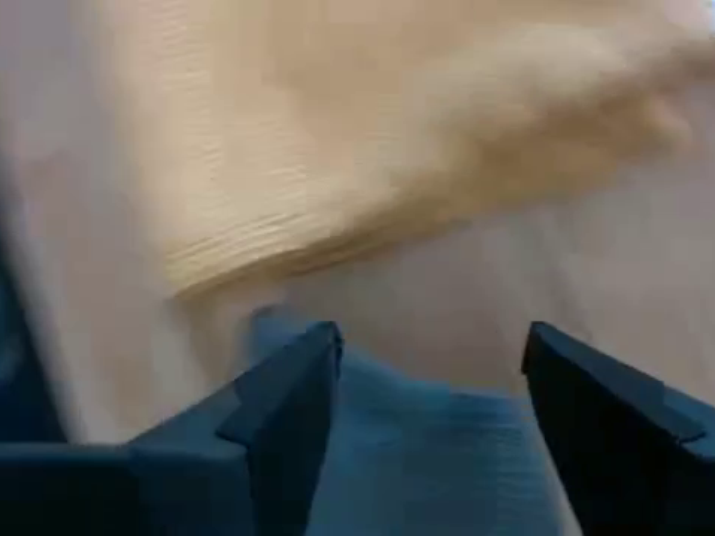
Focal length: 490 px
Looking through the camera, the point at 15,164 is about 21 cm away.
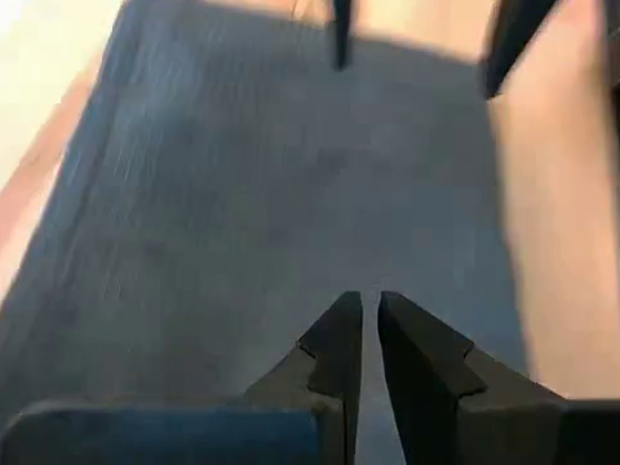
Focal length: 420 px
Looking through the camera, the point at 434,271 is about 20 cm away.
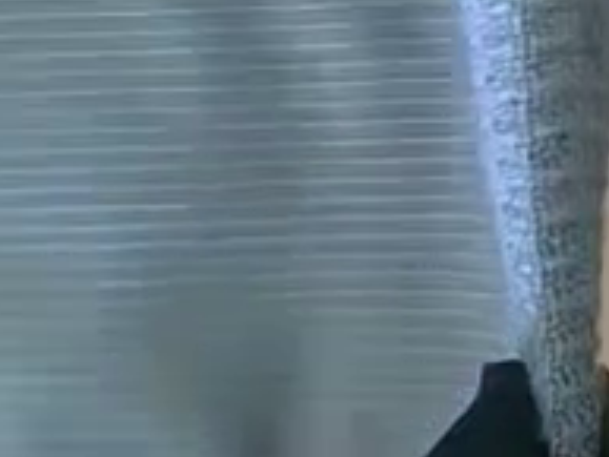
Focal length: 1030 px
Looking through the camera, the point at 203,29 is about 19 cm away.
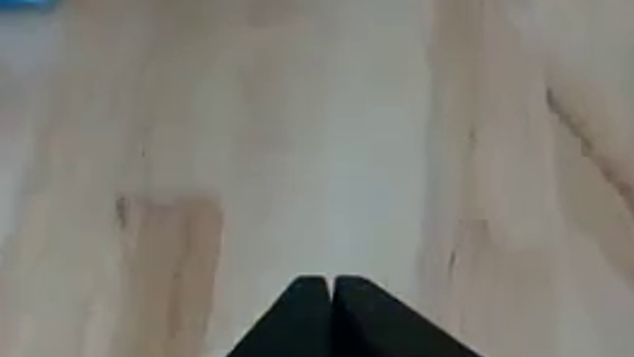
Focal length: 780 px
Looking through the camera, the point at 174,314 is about 32 cm away.
